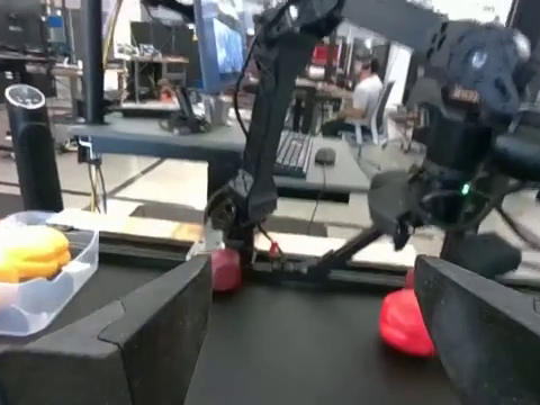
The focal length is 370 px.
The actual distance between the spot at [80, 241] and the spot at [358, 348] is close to 469 mm.
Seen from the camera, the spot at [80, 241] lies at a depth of 608 mm.
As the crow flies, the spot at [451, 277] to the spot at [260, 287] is 539 mm.
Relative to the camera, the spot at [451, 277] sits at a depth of 86 mm.
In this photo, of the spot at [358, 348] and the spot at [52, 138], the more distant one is the spot at [52, 138].
